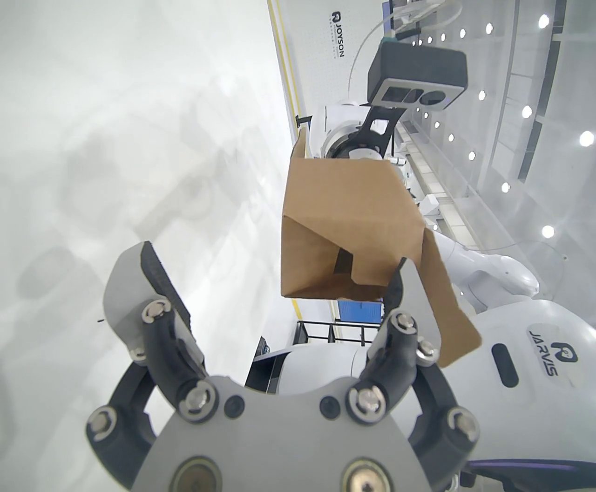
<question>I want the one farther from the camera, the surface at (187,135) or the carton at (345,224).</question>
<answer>surface at (187,135)</answer>
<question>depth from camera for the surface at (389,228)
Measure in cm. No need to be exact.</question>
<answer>12</answer>
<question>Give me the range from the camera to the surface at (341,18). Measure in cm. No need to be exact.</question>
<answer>209</answer>
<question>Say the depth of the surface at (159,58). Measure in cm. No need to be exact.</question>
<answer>20</answer>
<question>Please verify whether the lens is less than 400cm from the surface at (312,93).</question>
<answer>Yep.</answer>
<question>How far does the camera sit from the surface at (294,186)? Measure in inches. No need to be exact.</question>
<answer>6</answer>
